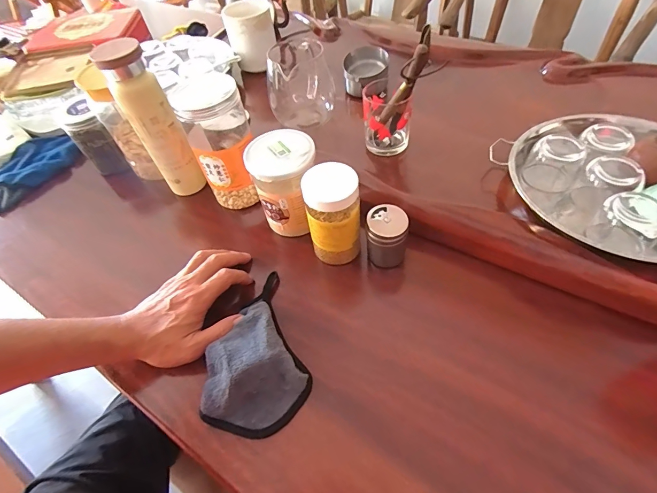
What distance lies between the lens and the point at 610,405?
1.096 feet

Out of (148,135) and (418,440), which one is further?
(148,135)

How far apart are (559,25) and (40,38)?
1.24 metres

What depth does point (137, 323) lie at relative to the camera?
36.8 cm

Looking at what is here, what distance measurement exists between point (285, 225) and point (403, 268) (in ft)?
0.53

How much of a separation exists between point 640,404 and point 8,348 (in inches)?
22.39

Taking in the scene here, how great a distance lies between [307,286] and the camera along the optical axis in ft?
1.47

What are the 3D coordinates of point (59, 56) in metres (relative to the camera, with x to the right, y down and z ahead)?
(-0.485, -0.342, 0.651)

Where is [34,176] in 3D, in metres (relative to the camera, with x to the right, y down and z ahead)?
(-0.440, -0.105, 0.541)

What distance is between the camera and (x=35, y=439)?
0.92m

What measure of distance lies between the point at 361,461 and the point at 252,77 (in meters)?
0.65

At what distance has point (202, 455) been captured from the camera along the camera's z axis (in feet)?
1.10

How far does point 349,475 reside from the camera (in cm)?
32.4

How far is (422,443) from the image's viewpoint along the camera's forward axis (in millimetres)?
333

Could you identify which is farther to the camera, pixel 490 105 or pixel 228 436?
pixel 490 105

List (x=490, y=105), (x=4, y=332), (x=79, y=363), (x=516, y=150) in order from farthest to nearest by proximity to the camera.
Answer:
(x=490, y=105), (x=516, y=150), (x=79, y=363), (x=4, y=332)

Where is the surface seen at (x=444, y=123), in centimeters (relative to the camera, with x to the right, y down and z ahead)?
(17.1, -18.1, 53.3)

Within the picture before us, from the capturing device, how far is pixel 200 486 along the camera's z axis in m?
0.67

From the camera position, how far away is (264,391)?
14.10 inches

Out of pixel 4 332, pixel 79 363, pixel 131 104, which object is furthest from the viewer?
pixel 131 104

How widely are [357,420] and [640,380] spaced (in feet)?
0.91

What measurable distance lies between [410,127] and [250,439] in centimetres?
43.2

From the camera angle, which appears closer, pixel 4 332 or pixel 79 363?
pixel 4 332
